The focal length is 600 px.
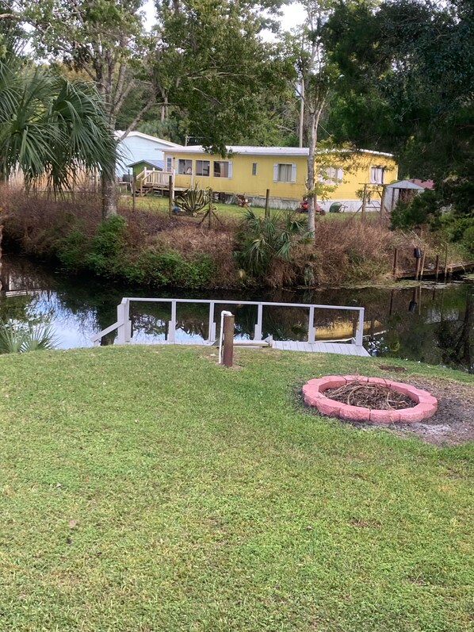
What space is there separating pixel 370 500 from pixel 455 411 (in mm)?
2390

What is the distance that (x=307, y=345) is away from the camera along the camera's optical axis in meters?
10.9

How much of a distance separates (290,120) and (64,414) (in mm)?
45728

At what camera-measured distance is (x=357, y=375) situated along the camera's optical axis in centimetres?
716

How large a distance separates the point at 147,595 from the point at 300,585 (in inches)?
30.8

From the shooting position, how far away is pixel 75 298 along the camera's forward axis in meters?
18.8

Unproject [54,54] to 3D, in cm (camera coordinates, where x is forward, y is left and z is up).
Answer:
(1927, 586, 839)

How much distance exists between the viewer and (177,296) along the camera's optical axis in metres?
19.2

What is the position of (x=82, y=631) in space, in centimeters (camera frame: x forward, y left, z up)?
(277, 71, -145)

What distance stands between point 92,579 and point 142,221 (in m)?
19.2

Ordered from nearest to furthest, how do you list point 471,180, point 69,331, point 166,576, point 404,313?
1. point 166,576
2. point 471,180
3. point 69,331
4. point 404,313

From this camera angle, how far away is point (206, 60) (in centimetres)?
1961

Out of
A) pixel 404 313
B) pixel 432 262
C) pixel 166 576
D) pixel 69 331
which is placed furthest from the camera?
pixel 432 262

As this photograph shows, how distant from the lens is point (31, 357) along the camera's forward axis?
779cm

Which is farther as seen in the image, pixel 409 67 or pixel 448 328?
pixel 448 328

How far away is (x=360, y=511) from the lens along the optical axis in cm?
389

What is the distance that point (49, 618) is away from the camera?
284cm

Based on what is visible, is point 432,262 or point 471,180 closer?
point 471,180

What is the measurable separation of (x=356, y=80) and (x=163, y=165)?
101 feet

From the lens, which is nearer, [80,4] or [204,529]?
[204,529]

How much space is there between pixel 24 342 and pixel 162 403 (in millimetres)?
4891

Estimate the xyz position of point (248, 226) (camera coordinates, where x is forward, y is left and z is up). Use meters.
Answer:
(20.28, -0.39, 3.03)

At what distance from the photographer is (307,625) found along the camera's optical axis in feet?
9.32
